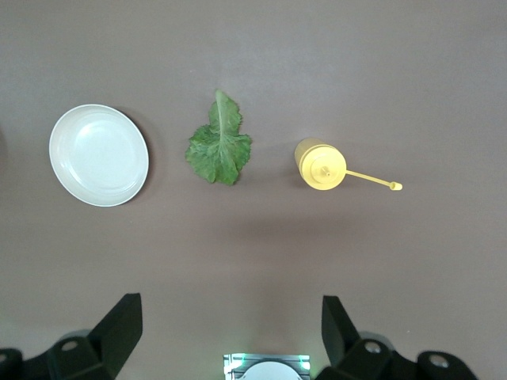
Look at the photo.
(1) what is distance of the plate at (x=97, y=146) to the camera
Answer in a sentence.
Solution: The camera is separated from the plate at (x=97, y=146) by 606 mm.
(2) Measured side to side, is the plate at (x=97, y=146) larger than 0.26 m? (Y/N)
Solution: N
